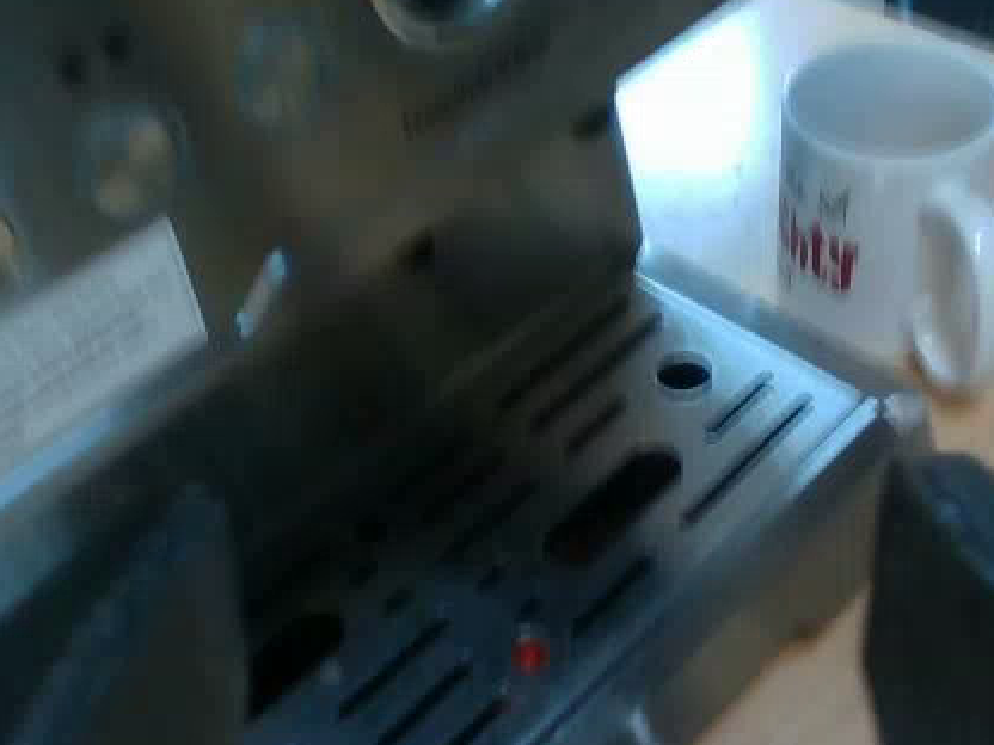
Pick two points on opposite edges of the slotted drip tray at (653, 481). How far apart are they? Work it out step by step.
Physical span ≈ 12.1 cm
Edge pixels: (426, 448), (691, 733)
Span in pixels = √((691 − 426)² + (733 − 448)²) = 389 px
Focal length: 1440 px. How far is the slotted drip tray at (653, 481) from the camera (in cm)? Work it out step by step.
Distance from the camera = focal length × physical span / span in pixels = 1440 × 12.1 / 389 = 44.8 cm
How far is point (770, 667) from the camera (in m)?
0.47
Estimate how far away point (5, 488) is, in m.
0.23
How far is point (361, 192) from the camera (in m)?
0.27
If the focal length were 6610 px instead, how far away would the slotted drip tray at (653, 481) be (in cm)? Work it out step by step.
Distance from the camera = focal length × physical span / span in pixels = 6610 × 12.1 / 389 = 205.6 cm
